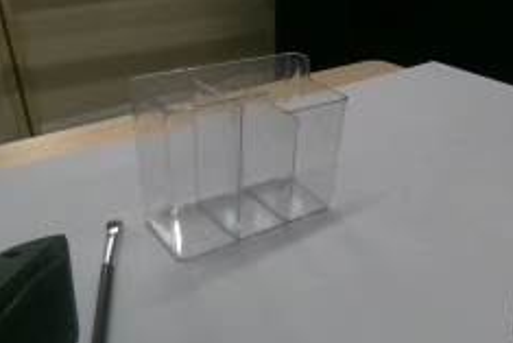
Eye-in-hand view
Work out the camera-relative left/right, up/down and forward/back move that takes the pen @ (99, 330) to the spot where the organizer @ (236, 119) is. Give it in millimetres.
Right by 71 millimetres, up by 113 millimetres and forward by 16 millimetres.
Is the organizer @ (236, 119) more than 300 millimetres wide? Return a boolean.
False
